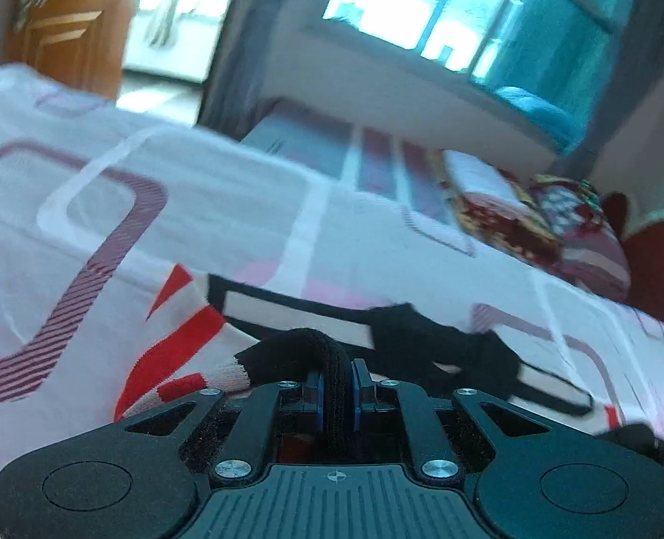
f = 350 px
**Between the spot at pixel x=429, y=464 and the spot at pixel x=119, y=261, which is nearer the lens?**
the spot at pixel x=429, y=464

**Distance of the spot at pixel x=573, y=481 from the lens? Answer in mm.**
47 millimetres

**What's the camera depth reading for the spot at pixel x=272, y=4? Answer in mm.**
1285 millimetres

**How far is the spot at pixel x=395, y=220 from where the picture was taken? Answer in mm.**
418 millimetres

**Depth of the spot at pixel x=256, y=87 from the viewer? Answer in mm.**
1553 millimetres

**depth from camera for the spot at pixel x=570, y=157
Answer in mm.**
1622 millimetres

